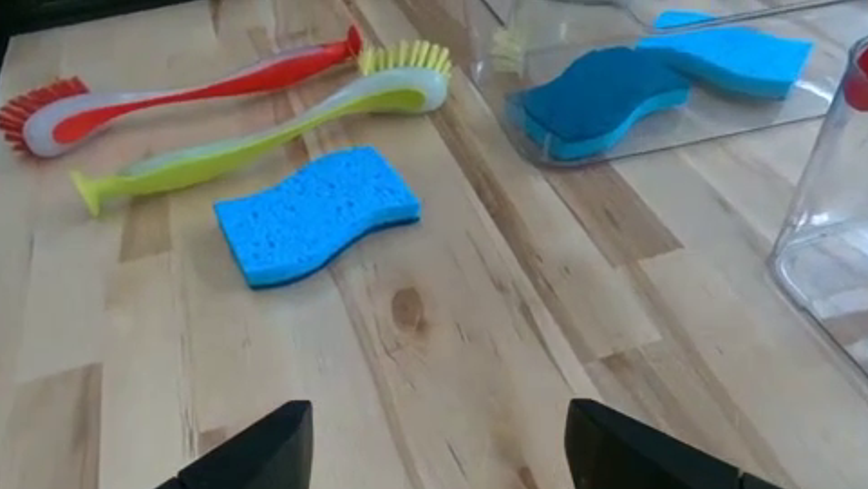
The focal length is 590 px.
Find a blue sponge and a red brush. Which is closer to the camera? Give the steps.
Blue sponge: at (342, 200), depth ≈ 33.4 cm
Red brush: at (53, 115), depth ≈ 38.9 cm
Depths: 33.4 < 38.9
Closer to the camera: blue sponge
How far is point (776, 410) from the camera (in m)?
0.252
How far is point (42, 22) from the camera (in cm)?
54.0
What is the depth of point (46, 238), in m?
0.354
